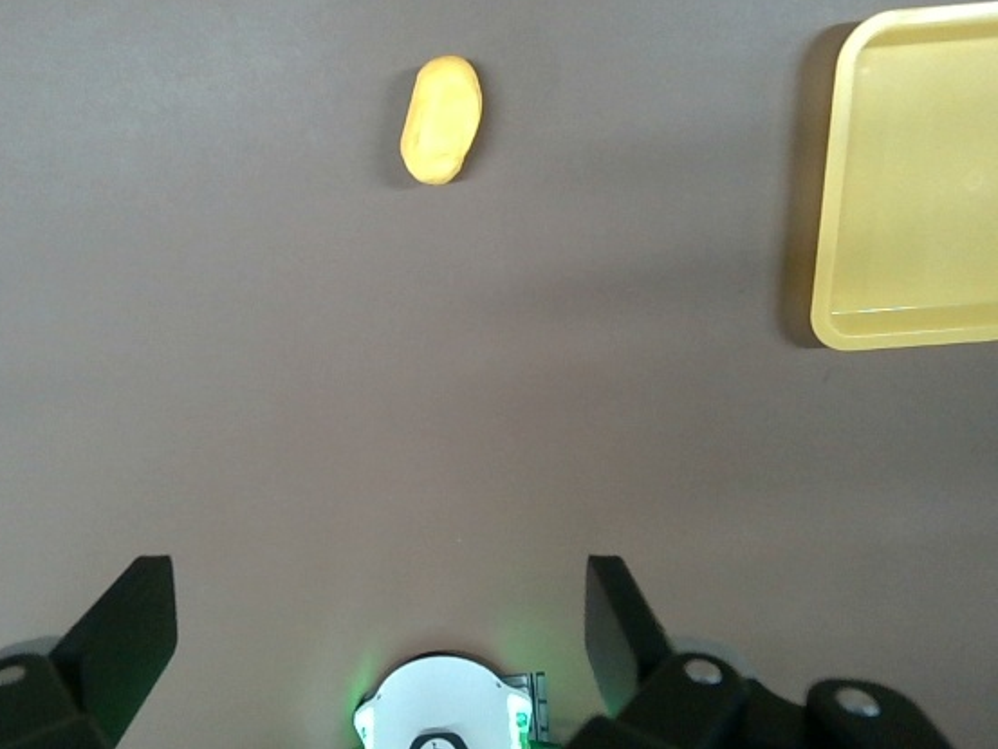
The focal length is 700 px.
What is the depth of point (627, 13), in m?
0.53
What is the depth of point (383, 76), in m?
0.55
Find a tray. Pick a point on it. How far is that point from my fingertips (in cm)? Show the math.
Where the fingertips would meet: pixel (382, 602), depth ≈ 16.4 cm
Tray: pixel (908, 239), depth ≈ 57.8 cm
Ahead = object depth - fingertip depth = 57.8 - 16.4 = 41.4 cm
Right of the fingertips ≈ 41.3 cm
Down from the fingertips ≈ -14.5 cm
Straight-line distance = √(ahead² + right² + down²) = √(41.4² + 41.3² + (-14.5)²) = 60.2 cm
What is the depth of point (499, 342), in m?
0.61
